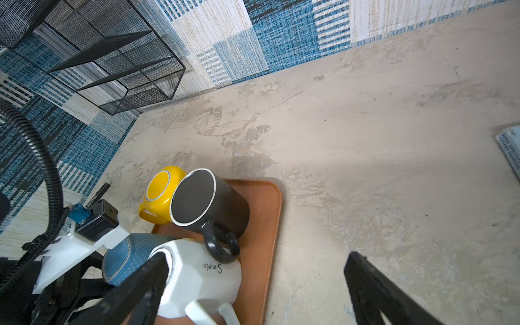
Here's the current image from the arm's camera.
Suppose you stand behind the camera facing the same way. Which shoulder, right or left, is the yellow cup farther from? Return JSON.

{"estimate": "right"}

The yellow cup never gets reached by a sideways scan starting at the image centre if the scan goes which way, right or left? Return JSON.

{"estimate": "right"}

